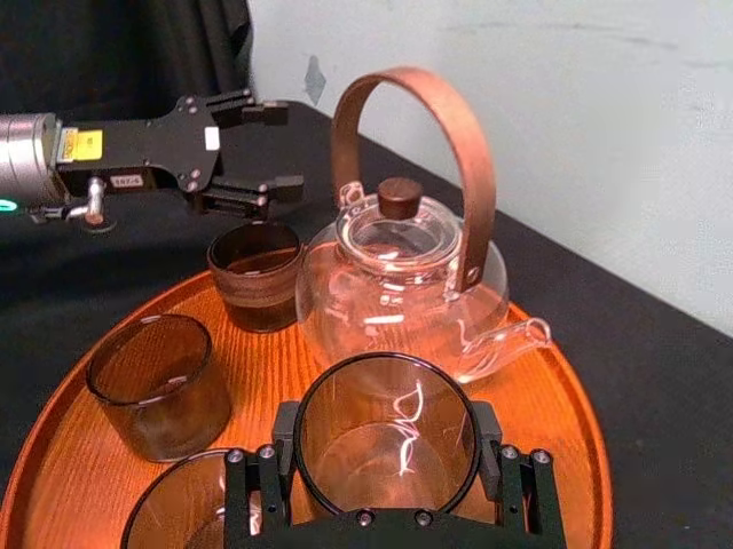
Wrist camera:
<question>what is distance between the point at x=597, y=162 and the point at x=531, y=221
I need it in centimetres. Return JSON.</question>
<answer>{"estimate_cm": 9}</answer>
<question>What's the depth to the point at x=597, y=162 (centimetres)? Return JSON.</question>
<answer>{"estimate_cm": 38}</answer>
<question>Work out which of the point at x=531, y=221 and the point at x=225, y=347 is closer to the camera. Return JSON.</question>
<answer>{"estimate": "point at x=225, y=347"}</answer>
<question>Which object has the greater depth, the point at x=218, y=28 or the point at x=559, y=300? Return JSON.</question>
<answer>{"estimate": "point at x=218, y=28"}</answer>
